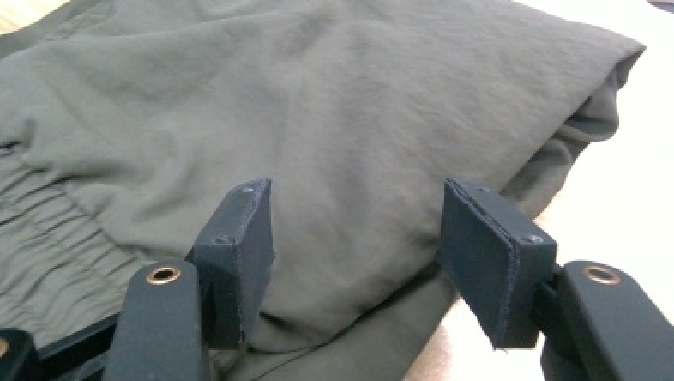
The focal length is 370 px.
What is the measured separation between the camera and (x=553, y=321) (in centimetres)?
6.5

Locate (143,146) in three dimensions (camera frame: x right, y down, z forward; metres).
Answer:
(-0.082, -0.018, 0.154)

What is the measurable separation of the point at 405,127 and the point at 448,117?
0.014m

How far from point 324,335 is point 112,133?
129mm

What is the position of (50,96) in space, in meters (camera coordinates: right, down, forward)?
(-0.134, -0.044, 0.169)

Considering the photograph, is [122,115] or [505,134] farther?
[122,115]

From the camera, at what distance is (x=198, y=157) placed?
14.2 centimetres

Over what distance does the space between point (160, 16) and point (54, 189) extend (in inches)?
4.20

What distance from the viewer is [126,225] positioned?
126 mm

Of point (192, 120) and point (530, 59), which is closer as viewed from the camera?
point (530, 59)

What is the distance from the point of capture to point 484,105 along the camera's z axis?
122 mm

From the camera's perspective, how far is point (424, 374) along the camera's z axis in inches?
3.97

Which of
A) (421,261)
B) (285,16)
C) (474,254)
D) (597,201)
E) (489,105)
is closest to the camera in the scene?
(474,254)

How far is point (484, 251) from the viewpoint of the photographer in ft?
0.250

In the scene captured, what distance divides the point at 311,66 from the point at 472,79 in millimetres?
67

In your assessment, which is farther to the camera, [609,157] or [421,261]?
[609,157]

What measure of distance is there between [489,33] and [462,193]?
3.27 inches

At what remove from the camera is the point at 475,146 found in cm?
10.8

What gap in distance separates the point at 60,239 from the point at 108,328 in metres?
0.093

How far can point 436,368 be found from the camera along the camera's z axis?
0.108 m

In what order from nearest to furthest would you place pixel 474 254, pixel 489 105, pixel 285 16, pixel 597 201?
pixel 474 254 < pixel 489 105 < pixel 597 201 < pixel 285 16

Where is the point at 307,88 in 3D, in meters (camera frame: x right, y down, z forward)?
(-0.012, -0.042, 0.154)

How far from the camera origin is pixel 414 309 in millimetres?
103
